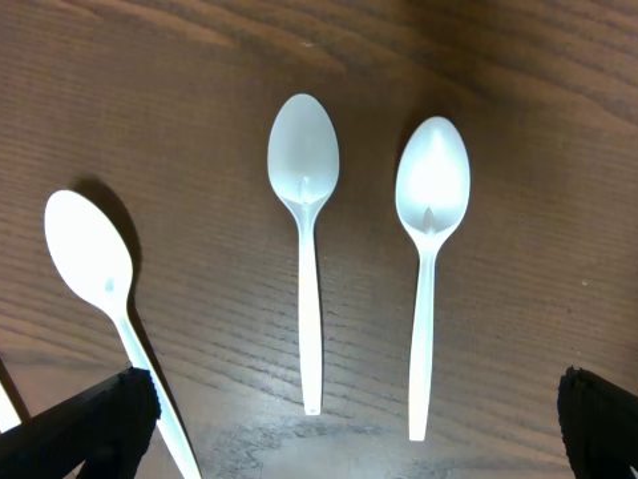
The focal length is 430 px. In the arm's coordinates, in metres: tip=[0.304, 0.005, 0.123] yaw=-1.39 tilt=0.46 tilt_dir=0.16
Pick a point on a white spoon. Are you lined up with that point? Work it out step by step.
White spoon: pixel (302, 140)
Going straight down, the gripper lands at: (346, 304)
Gap right in the image ≈ -0.024 m
Gap up in the image ≈ 0.086 m
Image right, in the arm's axes = (cos(yaw), sin(yaw)) = (cos(-1.39), sin(-1.39)) = (0.180, -0.984)
Image up, in the arm's axes = (-sin(yaw), cos(yaw)) = (0.984, 0.180)
Move = gap right * image right + gap up * image up = -0.024 * (0.180, -0.984) + 0.086 * (0.984, 0.180) = (0.080, 0.039) m
New position = tip + move = (0.304, 0.005) + (0.080, 0.039) = (0.384, 0.044) m
Length of the move = sqrt(0.080^2 + 0.039^2) = 0.089 m
Lined up (within 0.02 m)? 0.089 >= 0.02, so no
